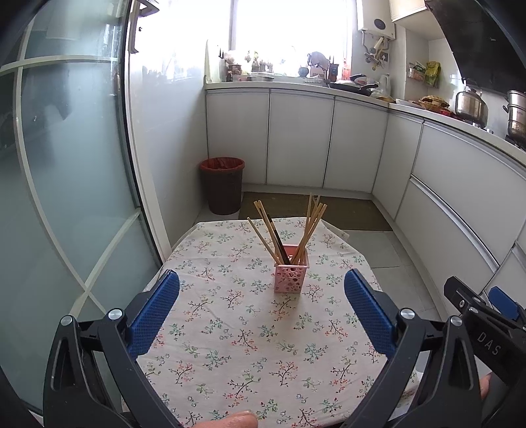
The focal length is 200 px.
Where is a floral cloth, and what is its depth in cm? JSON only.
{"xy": [236, 345], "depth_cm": 35.6}
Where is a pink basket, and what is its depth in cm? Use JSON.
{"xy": [289, 277], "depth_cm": 44.9}
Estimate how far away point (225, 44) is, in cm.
125.4
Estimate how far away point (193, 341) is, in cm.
35.2
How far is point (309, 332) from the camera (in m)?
0.38
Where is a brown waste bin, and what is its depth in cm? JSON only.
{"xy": [222, 174], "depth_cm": 106.5}
